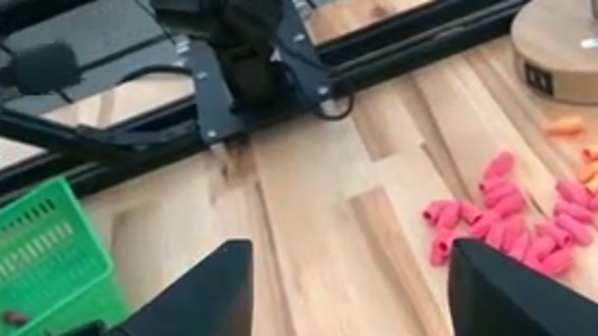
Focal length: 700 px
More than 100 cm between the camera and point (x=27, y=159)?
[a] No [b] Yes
[a] No
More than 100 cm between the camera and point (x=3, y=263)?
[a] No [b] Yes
[a] No
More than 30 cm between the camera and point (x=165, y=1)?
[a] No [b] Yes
[b] Yes
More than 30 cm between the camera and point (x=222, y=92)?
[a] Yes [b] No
[a] Yes
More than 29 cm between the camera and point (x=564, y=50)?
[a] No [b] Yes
[b] Yes
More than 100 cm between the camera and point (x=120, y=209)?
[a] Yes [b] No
[b] No
